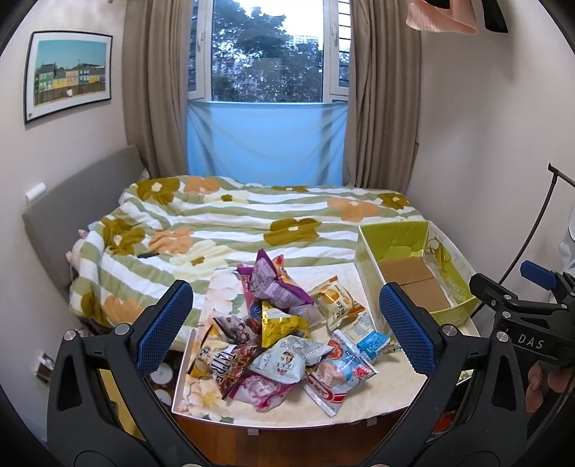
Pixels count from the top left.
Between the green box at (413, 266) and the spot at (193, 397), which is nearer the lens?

the spot at (193, 397)

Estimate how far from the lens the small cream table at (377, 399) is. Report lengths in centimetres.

29.9 centimetres

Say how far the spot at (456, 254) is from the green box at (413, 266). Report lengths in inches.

6.3 inches

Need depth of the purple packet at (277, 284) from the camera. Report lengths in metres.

0.396 metres

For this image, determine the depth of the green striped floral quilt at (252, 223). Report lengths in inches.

47.4 inches

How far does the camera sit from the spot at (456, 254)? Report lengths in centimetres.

49.1 centimetres

